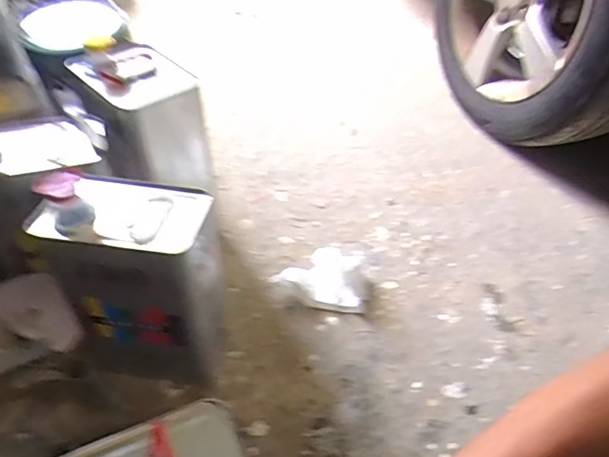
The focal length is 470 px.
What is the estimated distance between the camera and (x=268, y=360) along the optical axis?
26.54 inches

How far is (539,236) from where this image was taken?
87.3 centimetres

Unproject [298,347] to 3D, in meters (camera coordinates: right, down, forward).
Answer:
(-0.008, 0.174, 0.692)

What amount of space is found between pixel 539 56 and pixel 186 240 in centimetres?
79.9

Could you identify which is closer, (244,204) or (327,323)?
(327,323)

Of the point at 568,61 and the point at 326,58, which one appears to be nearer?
the point at 568,61

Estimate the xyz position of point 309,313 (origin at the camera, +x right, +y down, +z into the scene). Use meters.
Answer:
(0.009, 0.133, 0.740)

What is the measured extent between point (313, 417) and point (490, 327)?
1.048 feet

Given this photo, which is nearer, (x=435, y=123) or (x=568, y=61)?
(x=568, y=61)

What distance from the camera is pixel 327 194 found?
94.5 centimetres

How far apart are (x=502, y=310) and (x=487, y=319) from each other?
3.2 cm

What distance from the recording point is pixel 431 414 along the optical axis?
2.054 feet

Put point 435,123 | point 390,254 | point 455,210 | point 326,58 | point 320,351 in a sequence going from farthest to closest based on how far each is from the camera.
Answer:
point 326,58 → point 435,123 → point 455,210 → point 390,254 → point 320,351

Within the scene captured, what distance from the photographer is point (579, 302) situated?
2.526 feet

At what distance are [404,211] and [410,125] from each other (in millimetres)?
276

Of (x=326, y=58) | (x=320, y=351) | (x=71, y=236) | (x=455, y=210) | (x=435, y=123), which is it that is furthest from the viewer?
(x=326, y=58)

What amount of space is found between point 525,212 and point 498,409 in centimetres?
44.8

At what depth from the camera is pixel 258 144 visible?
164.6 cm

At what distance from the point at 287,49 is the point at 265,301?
3.318ft

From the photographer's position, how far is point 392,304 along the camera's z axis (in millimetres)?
759

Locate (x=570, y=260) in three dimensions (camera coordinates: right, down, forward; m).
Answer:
(0.483, 0.058, 0.832)

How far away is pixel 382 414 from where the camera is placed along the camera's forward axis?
62.7 cm

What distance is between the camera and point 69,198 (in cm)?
48.6
